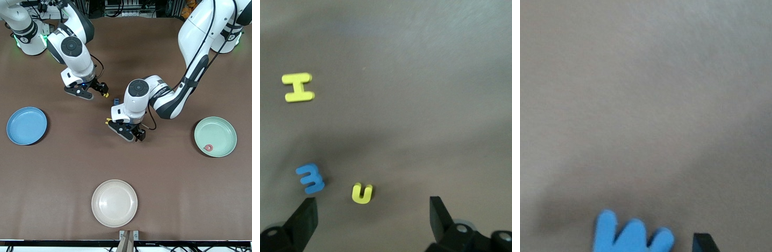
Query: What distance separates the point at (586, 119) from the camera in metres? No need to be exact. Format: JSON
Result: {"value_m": 0.17}
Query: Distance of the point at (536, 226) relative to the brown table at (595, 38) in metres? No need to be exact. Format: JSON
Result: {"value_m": 0.10}
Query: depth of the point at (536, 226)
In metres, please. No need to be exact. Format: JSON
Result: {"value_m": 0.17}
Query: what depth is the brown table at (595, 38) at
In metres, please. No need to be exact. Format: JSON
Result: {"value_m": 0.17}
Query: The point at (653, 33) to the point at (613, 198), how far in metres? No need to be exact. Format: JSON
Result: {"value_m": 0.09}
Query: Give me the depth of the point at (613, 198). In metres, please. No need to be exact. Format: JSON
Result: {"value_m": 0.17}
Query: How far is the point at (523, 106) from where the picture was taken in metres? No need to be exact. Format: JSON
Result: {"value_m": 0.17}
